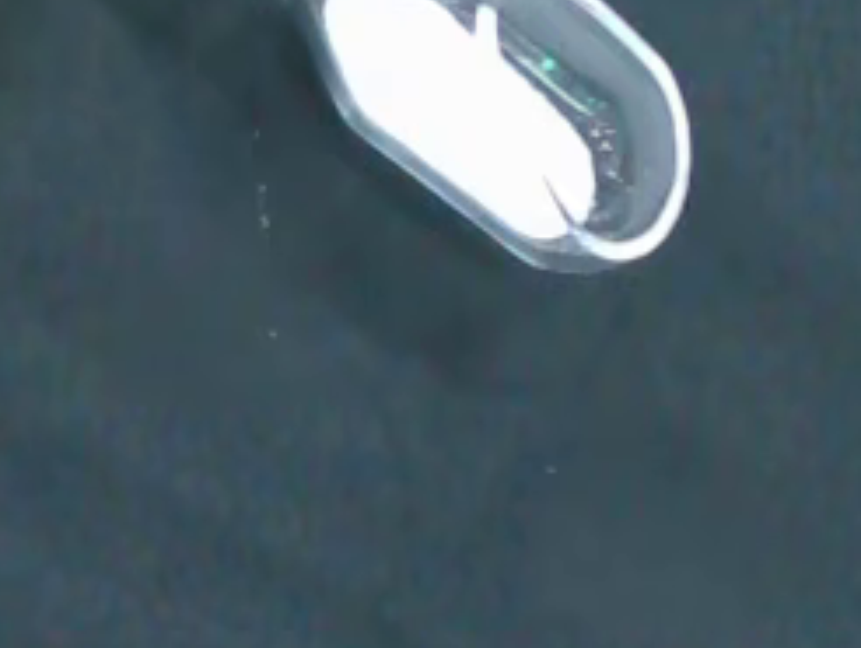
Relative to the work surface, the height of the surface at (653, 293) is 0.0 cm.
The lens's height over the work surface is 25.9 cm.
